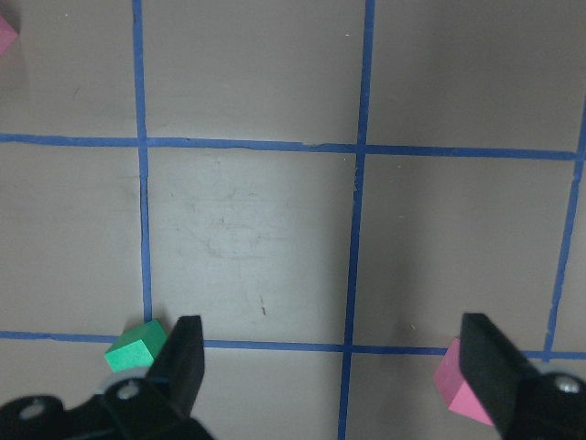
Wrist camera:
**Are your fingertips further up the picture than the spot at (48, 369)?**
Yes.

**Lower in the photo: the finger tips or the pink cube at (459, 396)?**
In the photo, the pink cube at (459, 396) appears lower than the finger tips.

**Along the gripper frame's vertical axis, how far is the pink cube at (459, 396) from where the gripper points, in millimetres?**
Estimate: 212 mm down.

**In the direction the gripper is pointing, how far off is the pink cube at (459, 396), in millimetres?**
It's 269 mm.

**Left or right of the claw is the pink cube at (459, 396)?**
For the pink cube at (459, 396), it's right.

